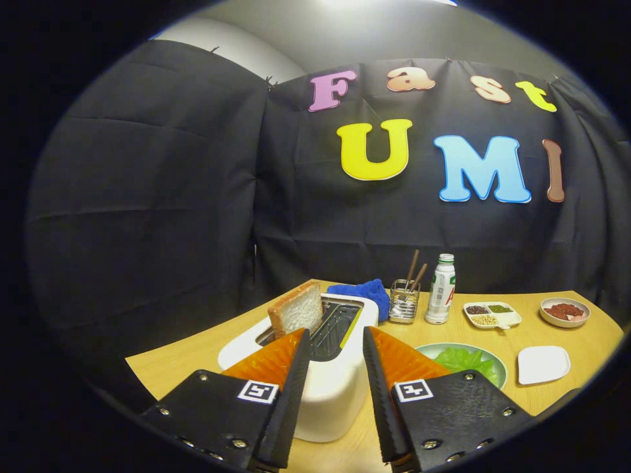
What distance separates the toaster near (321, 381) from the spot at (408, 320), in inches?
~16.9in
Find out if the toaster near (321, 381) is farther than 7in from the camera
no
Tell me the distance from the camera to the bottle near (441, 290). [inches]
~16.8in
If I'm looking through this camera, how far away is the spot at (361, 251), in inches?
~30.9in
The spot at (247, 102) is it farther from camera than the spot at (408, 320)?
yes
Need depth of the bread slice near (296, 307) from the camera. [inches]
~8.7in
